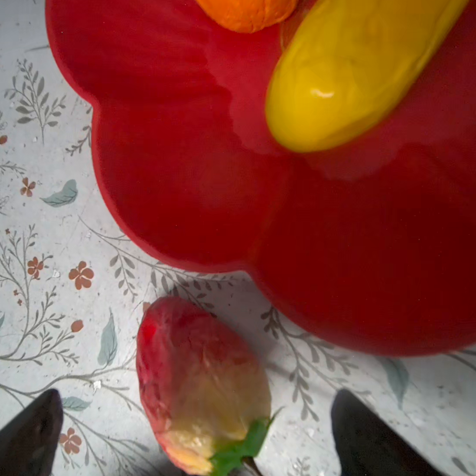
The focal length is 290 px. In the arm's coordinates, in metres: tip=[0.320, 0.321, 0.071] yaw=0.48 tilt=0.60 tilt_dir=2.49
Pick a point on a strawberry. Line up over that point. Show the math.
Strawberry: at (205, 393)
Where the gripper would land: (211, 395)
Gap right in the picture ≈ -0.002 m
Gap up in the picture ≈ 0.001 m
Picture right, in the arm's axes = (cos(yaw), sin(yaw)) = (cos(0.48), sin(0.48)) = (0.887, 0.462)
Picture up, in the arm's axes = (-sin(yaw), cos(yaw)) = (-0.462, 0.887)
Move = gap right · picture right + gap up · picture up = -0.002 · (0.887, 0.462) + 0.001 · (-0.462, 0.887) = (-0.002, 0.000) m
Target = tip + move = (0.320, 0.321) + (-0.002, 0.000) = (0.318, 0.321) m
Distance to move = √((-0.002)² + 0.000²) = 0.002 m
Lined up before moving (within 0.02 m)? 0.002 < 0.02, so yes
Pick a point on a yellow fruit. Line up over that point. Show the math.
Yellow fruit: at (370, 35)
Where the gripper would land: (211, 395)
Gap right in the picture ≈ 0.051 m
Gap up in the picture ≈ 0.107 m
Picture right, in the arm's axes = (cos(yaw), sin(yaw)) = (cos(0.48), sin(0.48)) = (0.887, 0.462)
Picture up, in the arm's axes = (-sin(yaw), cos(yaw)) = (-0.462, 0.887)
Move = gap right · picture right + gap up · picture up = 0.051 · (0.887, 0.462) + 0.107 · (-0.462, 0.887) = (-0.004, 0.118) m
Target = tip + move = (0.320, 0.321) + (-0.004, 0.118) = (0.316, 0.439) m
Distance to move = √((-0.004)² + 0.118²) = 0.118 m
Lined up before moving (within 0.02 m)? 0.118 ≥ 0.02, so no
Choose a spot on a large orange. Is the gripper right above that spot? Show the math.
Large orange: at (246, 8)
Where the gripper would land: (211, 395)
Gap right in the picture ≈ 0.012 m
Gap up in the picture ≈ 0.146 m
Picture right, in the arm's axes = (cos(yaw), sin(yaw)) = (cos(0.48), sin(0.48)) = (0.887, 0.462)
Picture up, in the arm's axes = (-sin(yaw), cos(yaw)) = (-0.462, 0.887)
Move = gap right · picture right + gap up · picture up = 0.012 · (0.887, 0.462) + 0.146 · (-0.462, 0.887) = (-0.057, 0.135) m
Target = tip + move = (0.320, 0.321) + (-0.057, 0.135) = (0.263, 0.456) m
Distance to move = √((-0.057)² + 0.135²) = 0.147 m
Lined up (within 0.02 m)? 0.147 ≥ 0.02, so no
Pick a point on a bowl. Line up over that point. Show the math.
Bowl: at (405, 238)
Where the gripper would land: (211, 395)
Gap right in the picture ≈ 0.070 m
Gap up in the picture ≈ 0.054 m
Picture right, in the arm's axes = (cos(yaw), sin(yaw)) = (cos(0.48), sin(0.48)) = (0.887, 0.462)
Picture up, in the arm's axes = (-sin(yaw), cos(yaw)) = (-0.462, 0.887)
Move = gap right · picture right + gap up · picture up = 0.070 · (0.887, 0.462) + 0.054 · (-0.462, 0.887) = (0.037, 0.080) m
Target = tip + move = (0.320, 0.321) + (0.037, 0.080) = (0.357, 0.401) m
Distance to move = √(0.037² + 0.080²) = 0.088 m
Lined up before moving (within 0.02 m)? 0.088 ≥ 0.02, so no
